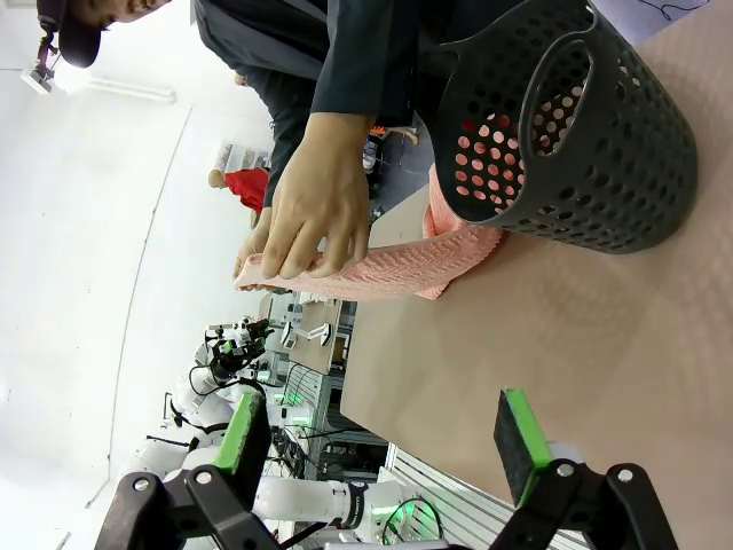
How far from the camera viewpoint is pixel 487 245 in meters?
0.620

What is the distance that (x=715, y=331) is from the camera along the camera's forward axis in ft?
0.906

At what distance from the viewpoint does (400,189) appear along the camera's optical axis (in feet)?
11.889

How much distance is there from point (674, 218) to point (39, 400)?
5.266 m

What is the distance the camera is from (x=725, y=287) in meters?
0.273

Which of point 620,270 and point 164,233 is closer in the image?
point 620,270

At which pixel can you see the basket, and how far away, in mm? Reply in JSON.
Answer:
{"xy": [596, 138], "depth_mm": 252}

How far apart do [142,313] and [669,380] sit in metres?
4.578

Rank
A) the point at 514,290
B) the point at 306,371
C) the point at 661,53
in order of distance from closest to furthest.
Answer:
the point at 661,53, the point at 514,290, the point at 306,371

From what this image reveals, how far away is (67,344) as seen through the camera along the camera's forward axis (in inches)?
143.92

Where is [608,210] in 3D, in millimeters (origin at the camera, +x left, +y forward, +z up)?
(-197, 297, 59)

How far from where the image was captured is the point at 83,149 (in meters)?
3.755

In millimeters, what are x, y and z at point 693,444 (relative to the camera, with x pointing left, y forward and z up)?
(-290, 268, -144)

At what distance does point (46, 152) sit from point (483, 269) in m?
5.062

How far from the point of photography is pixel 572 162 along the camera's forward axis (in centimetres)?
26.0

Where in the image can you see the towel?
[378, 269]

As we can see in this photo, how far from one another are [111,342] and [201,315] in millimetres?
1070

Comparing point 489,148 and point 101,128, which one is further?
point 101,128

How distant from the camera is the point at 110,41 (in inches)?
126.51
